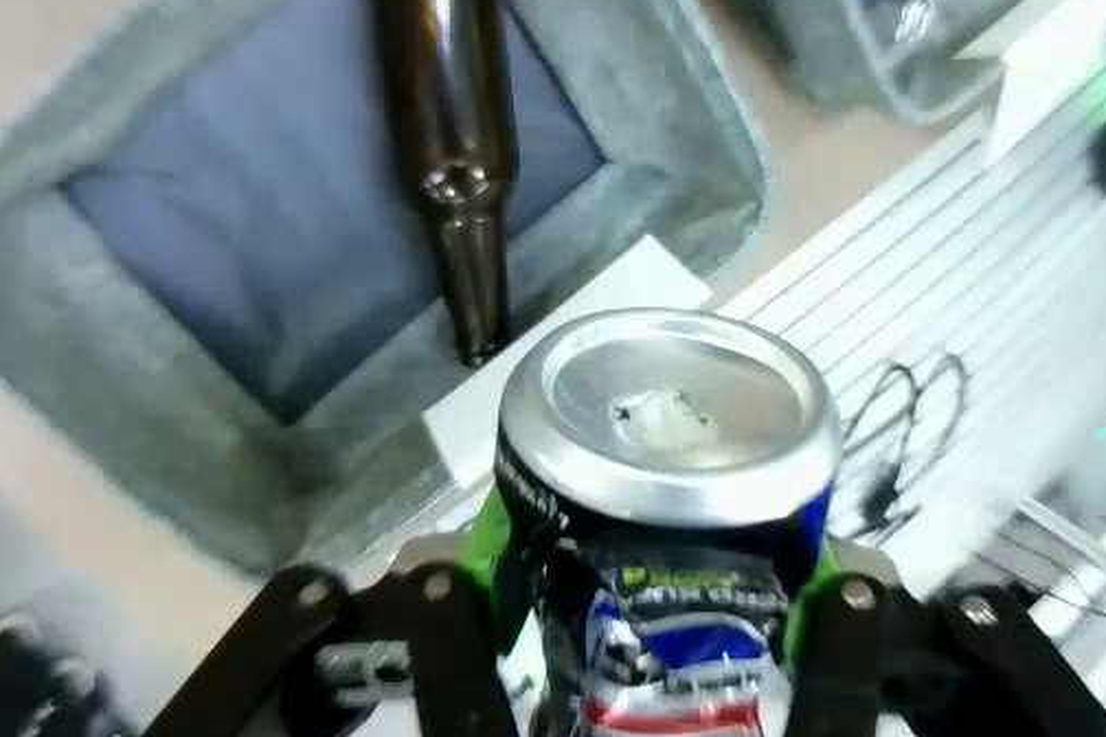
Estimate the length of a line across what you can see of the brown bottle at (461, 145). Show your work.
Physical size ≈ 4.9 cm
Edge pixels: (396, 153), (514, 140)
Size in the image = √((514 − 396)² + (153 − 140)²) = 119 px
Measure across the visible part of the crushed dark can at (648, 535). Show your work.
Physical size ≈ 4.8 cm
Edge pixels: (512, 527), (821, 547)
Size in the image = √((821 − 512)² + (547 − 527)²) = 310 px
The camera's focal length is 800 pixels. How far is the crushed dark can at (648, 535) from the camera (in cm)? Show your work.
Distance from the camera = focal length × physical size ÷ size in the image = 800 × 4.8 ÷ 310 = 12.4 cm
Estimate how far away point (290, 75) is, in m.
0.327
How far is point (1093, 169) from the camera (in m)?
0.680
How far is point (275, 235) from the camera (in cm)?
34.5
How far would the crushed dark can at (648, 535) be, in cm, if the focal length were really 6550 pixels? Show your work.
Distance from the camera = focal length × physical size ÷ size in the image = 6550 × 4.8 ÷ 310 = 101.4 cm
